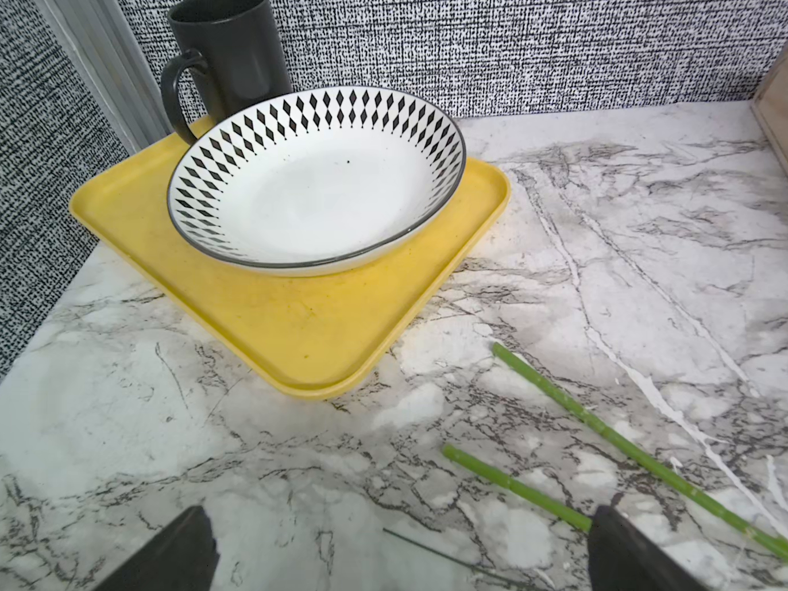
Work out how far the gripper fingertips are from the thin green stem @ [779, 546]. Tell me briefly. Answer: Estimated at 16cm.
